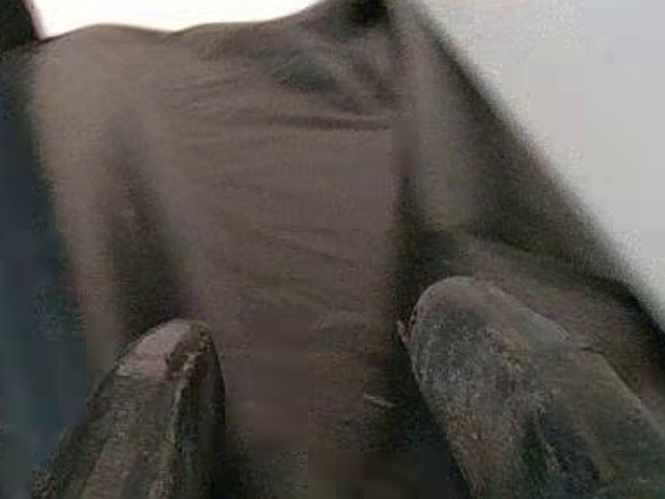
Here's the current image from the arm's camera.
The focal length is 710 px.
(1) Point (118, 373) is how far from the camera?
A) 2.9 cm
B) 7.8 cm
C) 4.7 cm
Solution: B) 7.8 cm
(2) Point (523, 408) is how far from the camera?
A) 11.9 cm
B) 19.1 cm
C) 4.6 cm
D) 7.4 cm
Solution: D) 7.4 cm
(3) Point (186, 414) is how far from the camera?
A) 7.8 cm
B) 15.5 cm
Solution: A) 7.8 cm
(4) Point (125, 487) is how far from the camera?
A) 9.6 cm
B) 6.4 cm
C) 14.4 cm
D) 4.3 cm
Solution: B) 6.4 cm
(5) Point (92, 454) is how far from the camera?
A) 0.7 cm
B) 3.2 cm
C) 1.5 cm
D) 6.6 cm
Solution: D) 6.6 cm
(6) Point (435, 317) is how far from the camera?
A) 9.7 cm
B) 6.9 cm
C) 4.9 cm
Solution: A) 9.7 cm
